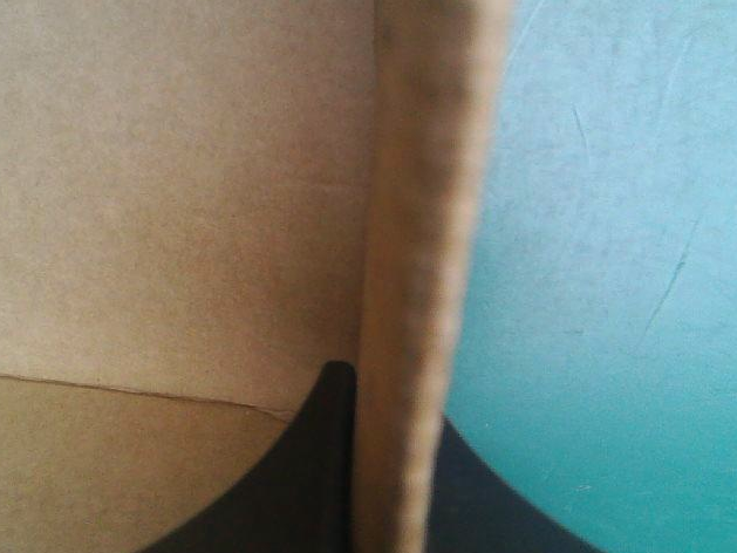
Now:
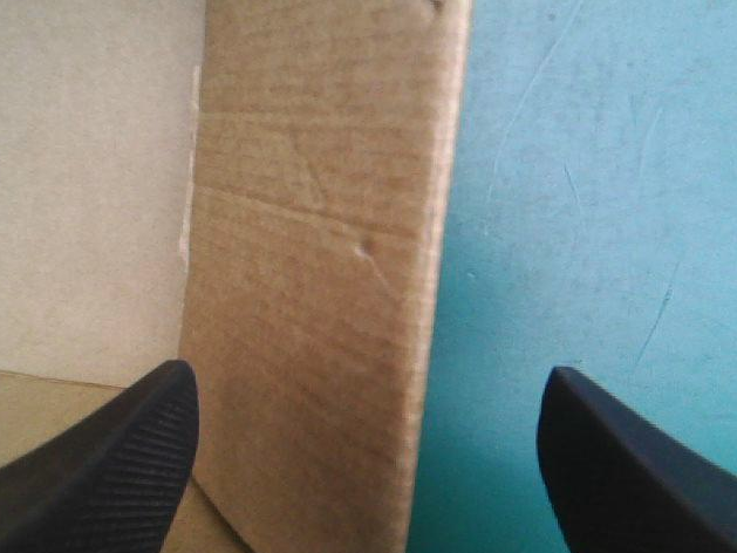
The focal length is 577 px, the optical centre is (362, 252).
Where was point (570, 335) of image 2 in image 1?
[571, 303]
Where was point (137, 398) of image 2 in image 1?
on the gripper
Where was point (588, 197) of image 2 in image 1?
[599, 145]
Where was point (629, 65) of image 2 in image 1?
out of view
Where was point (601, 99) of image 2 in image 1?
[620, 25]
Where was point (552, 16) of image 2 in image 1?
out of view
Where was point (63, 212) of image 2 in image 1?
out of view
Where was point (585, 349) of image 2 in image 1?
[587, 319]
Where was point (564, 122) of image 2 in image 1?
[575, 54]
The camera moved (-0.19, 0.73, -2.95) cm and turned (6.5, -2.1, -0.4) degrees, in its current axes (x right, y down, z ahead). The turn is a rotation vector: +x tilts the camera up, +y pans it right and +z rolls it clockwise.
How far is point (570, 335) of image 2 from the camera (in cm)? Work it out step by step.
In image 1: (571, 303)
Lens distortion: small
Corrected for the turn = (571, 303) rotated by (-6.5, 2.1, 0.4) degrees = (598, 373)
Parallax in y = 373 − 335 = 38 px
Pixels from centre = 373 − 252 = 121 px
Depth = (focal length × move down − pixels from centre × move ahead) / parallax = (577 × 0.73 − 121 × (-2.95)) / 38 = (421.21 − (-356.95)) / 38 = 778.16 / 38 = 20.5 cm
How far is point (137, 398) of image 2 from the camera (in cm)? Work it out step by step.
In image 1: it moves with the camera, so can't triangulate
Estimated depth ≈ 9.9 cm
